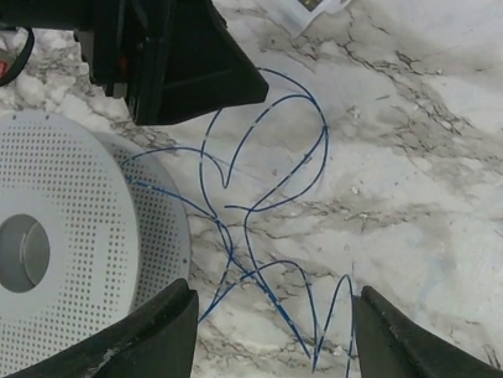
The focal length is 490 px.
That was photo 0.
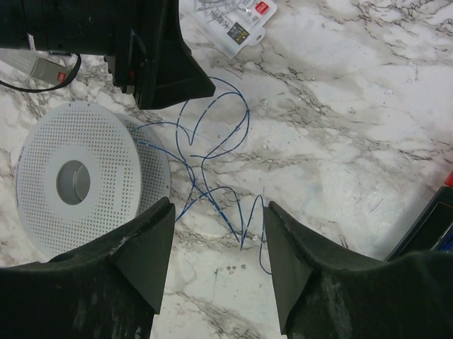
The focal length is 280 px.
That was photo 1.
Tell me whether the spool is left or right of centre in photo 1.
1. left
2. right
1
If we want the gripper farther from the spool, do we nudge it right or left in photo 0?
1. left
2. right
2
